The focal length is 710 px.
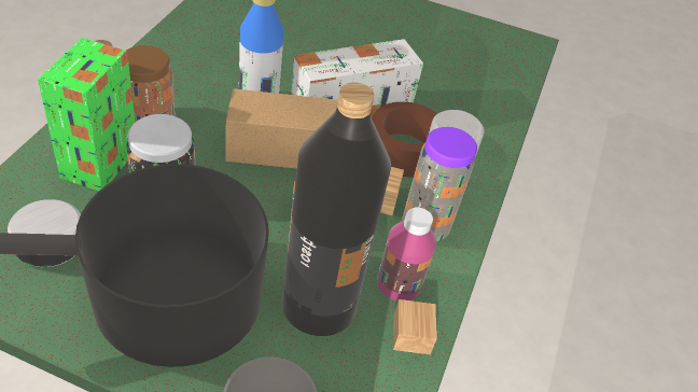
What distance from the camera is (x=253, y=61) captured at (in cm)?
99.5

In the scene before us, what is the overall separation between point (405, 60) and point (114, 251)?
19.27 inches

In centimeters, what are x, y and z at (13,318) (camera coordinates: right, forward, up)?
(-37.3, 76.8, -13.5)

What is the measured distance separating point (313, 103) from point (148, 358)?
41.8cm

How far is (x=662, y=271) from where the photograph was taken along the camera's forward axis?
2.227m

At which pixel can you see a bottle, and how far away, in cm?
(407, 255), 80.1 cm

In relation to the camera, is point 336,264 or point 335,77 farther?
point 335,77

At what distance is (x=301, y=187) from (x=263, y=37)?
1.209ft

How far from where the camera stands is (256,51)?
98.1 centimetres

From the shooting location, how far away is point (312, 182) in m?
0.650

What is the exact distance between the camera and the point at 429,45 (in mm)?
1255

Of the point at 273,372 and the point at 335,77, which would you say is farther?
the point at 335,77

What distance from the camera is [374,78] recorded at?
102.6 cm

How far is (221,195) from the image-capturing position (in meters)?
0.829

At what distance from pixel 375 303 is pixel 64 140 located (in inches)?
17.02

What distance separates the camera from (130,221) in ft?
2.733

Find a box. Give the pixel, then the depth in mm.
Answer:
(271, 126), 942 mm

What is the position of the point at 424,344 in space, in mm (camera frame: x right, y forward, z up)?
(84, 798, -165)
